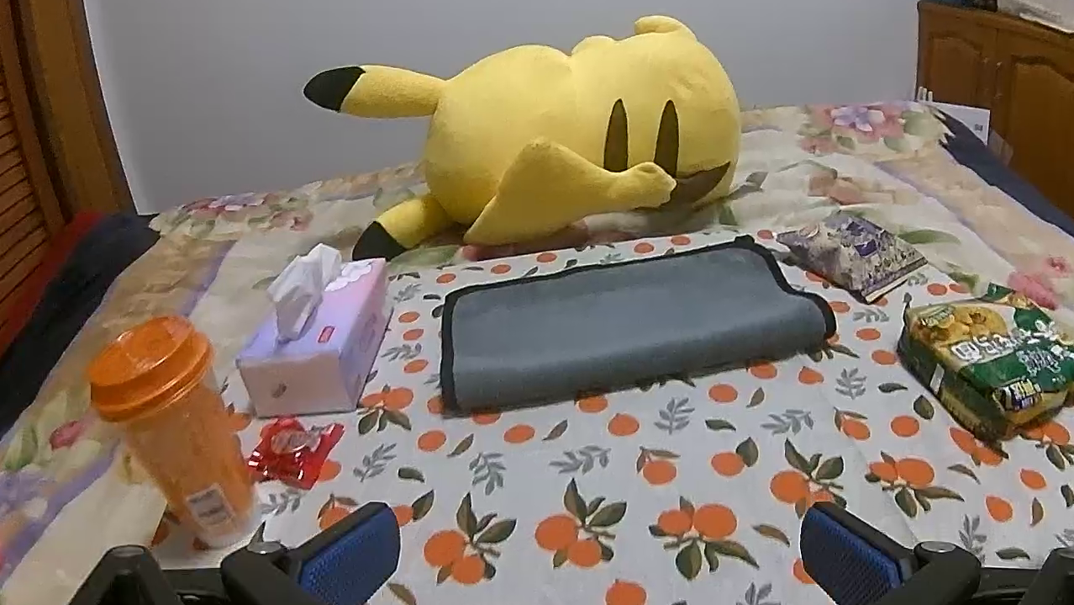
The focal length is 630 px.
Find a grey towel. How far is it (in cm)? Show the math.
Position in the image: (605, 325)
Endpoints: (442, 356), (795, 291)
Size in pixels = √((795 − 442)² + (356 − 291)²) = 359 px
Physical size ≈ 30.8 cm
Depth = focal length × physical size ÷ size in pixels = 630 × 30.8 ÷ 359 = 54.1 cm
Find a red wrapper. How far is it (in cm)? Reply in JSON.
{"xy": [292, 450], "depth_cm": 39.8}
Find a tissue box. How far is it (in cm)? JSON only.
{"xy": [311, 374], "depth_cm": 43.2}
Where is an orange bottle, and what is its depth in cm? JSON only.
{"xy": [152, 385], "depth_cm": 27.3}
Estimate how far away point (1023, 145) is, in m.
1.353
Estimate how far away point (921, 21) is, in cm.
164.6
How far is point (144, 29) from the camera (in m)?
1.285
